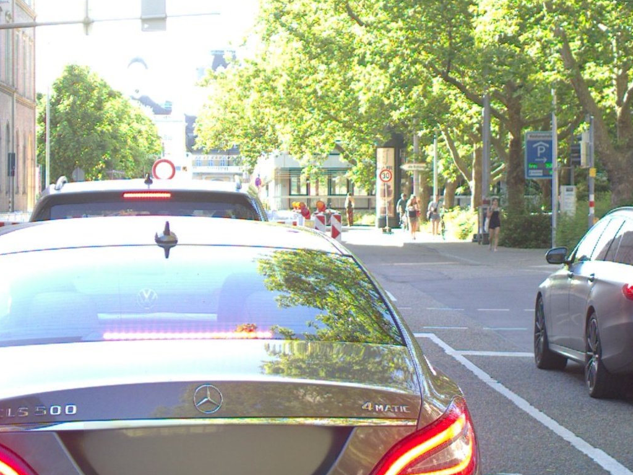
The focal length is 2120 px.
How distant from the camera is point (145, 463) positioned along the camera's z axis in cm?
569

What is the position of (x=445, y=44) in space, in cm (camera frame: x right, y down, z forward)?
(426, -631, 6999)

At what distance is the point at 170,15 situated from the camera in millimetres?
47793

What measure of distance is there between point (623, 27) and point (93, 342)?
1924 inches

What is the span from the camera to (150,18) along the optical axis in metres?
47.7

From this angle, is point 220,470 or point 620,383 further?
point 620,383

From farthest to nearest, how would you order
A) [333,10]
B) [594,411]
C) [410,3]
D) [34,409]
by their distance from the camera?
[333,10] > [410,3] > [594,411] > [34,409]

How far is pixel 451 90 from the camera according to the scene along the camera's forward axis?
70.4 m

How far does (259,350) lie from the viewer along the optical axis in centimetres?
622

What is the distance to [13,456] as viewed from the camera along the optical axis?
18.4 feet

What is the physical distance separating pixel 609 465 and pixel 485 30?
5469 cm

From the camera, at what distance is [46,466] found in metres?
5.63

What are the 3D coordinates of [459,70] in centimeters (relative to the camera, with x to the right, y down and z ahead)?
(466, -540, 6940)

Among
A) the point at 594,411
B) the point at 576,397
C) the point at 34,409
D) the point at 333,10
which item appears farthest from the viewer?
the point at 333,10

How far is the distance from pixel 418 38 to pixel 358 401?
6557 cm

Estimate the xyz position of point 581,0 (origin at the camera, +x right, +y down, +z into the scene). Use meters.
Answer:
(6.84, -6.06, 54.81)

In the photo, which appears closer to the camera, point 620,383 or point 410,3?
point 620,383

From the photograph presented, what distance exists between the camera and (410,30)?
223 feet

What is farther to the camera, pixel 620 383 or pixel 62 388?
pixel 620 383

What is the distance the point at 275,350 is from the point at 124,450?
0.67 metres

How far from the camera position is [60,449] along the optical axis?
562 centimetres

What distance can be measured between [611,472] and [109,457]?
6650 mm

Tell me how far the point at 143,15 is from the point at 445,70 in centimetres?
2575
